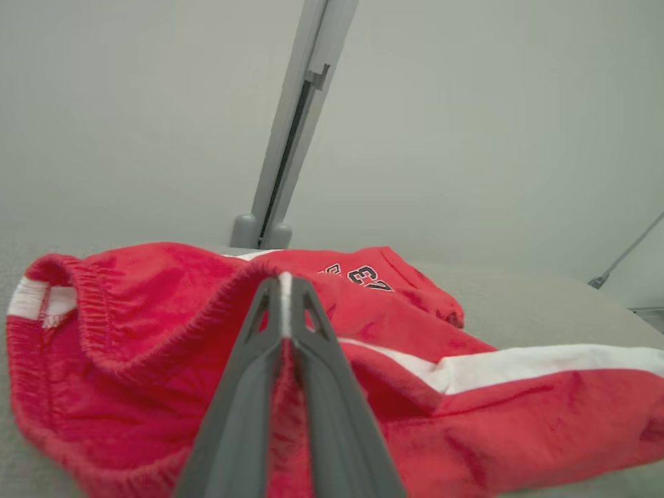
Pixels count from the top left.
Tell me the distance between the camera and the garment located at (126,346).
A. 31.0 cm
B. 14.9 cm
B
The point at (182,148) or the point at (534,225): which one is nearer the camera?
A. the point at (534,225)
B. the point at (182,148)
B
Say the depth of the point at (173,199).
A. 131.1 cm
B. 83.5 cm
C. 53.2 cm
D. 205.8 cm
C
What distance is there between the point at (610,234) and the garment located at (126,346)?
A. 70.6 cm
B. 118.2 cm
B
